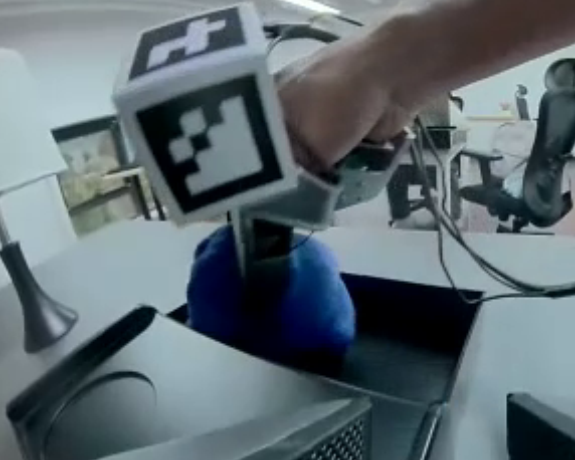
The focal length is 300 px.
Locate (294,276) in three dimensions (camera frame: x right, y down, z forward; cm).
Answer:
(0.4, 3.3, 22.6)

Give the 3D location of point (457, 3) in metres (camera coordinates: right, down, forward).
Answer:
(0.068, -0.112, 0.110)

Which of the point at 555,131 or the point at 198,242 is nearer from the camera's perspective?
the point at 198,242

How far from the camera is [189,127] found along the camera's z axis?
133 millimetres

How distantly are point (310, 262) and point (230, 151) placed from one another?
0.120m

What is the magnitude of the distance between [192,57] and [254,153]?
0.155 feet

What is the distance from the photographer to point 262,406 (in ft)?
0.500

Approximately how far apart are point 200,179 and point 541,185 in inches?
54.11

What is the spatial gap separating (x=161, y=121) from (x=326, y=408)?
0.125 m

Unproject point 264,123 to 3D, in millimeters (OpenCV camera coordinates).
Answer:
(-11, -45, 134)

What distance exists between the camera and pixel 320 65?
0.500ft

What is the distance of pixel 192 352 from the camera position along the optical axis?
0.210m

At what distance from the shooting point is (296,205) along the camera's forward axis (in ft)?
0.563

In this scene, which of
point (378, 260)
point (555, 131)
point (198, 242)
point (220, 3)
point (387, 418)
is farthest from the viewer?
point (220, 3)

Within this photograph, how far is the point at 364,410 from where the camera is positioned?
0.098 meters

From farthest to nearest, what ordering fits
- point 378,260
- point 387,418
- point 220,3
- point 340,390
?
point 220,3 → point 378,260 → point 340,390 → point 387,418

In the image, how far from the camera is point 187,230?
735mm

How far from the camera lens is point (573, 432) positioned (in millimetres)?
46

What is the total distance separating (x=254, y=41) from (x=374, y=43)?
0.060 metres

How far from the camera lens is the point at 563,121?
0.872 metres

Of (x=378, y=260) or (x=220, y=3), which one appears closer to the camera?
(x=378, y=260)

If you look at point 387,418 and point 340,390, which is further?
point 340,390
